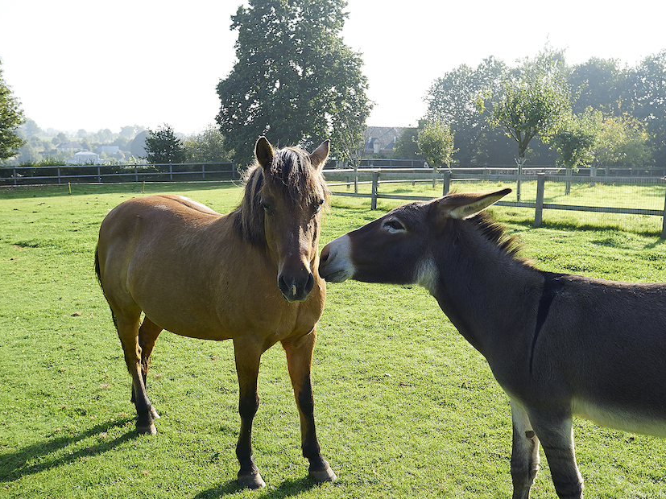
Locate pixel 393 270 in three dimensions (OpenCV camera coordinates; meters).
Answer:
(0.40, 0.14, 2.76)

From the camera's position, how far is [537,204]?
12869mm

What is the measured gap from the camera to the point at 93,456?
3842 mm

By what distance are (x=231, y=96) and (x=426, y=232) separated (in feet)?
133

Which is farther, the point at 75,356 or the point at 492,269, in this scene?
the point at 75,356

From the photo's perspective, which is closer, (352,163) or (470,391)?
(470,391)

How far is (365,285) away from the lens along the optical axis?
28.7 feet

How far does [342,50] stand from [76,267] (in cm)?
3617

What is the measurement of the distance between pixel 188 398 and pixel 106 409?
0.84 m

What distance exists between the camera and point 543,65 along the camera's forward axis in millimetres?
22539

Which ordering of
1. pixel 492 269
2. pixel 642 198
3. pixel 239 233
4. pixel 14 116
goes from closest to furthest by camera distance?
pixel 492 269
pixel 239 233
pixel 642 198
pixel 14 116

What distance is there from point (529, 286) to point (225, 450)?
9.74 feet

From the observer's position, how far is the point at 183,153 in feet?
128

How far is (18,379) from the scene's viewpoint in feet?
17.1

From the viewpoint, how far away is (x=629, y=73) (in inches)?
2619

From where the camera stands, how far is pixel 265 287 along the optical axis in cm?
323

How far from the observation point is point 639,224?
455 inches

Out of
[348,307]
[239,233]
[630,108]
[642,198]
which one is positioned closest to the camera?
[239,233]

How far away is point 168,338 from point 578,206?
458 inches

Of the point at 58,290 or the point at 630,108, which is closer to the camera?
the point at 58,290

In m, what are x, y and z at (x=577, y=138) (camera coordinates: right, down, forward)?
(16.64, -7.53, 28.10)

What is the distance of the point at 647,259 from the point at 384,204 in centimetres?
1082

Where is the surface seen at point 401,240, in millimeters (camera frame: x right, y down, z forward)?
(452, -61, 2755)
